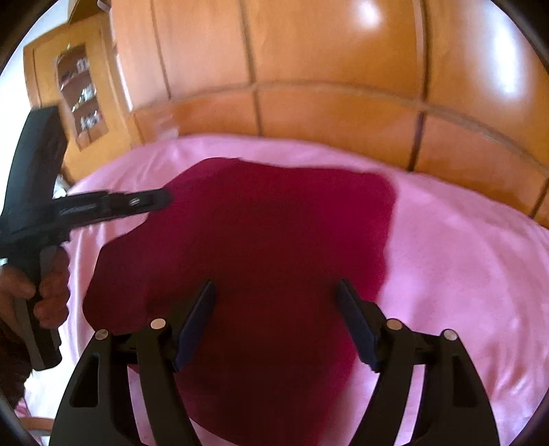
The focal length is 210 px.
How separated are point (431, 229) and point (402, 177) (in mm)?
125

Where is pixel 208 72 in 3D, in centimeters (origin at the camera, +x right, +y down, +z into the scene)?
(-17.6, -43.3, 46.0)

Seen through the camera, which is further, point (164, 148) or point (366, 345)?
point (164, 148)

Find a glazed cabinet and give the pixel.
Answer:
(79,92)

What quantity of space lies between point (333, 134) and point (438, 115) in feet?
0.771

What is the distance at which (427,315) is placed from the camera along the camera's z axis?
0.514 feet

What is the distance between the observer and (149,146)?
1.937 feet

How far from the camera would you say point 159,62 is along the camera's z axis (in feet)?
1.624

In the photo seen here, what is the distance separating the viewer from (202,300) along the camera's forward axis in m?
0.103

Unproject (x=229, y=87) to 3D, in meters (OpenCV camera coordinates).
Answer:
(-0.113, -0.370, 0.471)

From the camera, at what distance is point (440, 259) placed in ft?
0.649

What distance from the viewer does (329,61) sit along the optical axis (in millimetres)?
313

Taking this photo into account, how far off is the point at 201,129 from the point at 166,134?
0.208 m

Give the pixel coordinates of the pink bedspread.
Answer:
(463, 274)

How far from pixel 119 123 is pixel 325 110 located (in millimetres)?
2143

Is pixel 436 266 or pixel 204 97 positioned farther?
pixel 204 97

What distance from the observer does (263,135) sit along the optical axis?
520 millimetres

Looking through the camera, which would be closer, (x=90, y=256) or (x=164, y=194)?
(x=164, y=194)

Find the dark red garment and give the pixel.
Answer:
(260, 233)

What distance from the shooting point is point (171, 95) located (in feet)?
1.893
